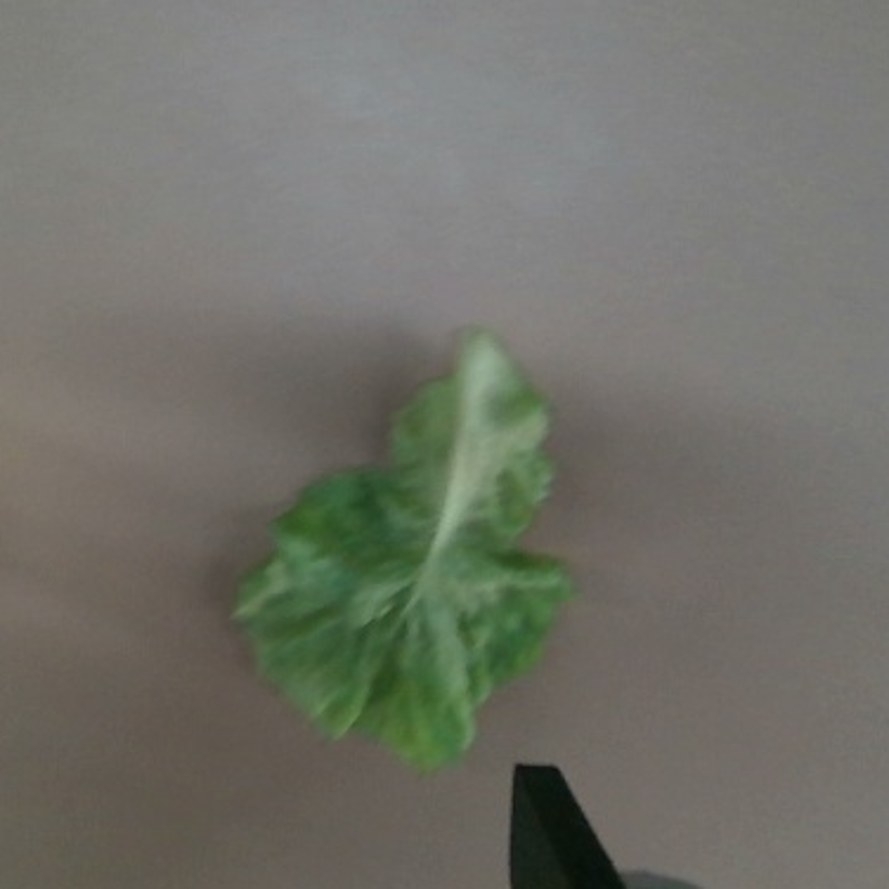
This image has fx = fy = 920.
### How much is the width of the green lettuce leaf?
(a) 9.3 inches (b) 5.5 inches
(b) 5.5 inches

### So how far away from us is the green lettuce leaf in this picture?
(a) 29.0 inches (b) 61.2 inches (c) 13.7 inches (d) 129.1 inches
(c) 13.7 inches

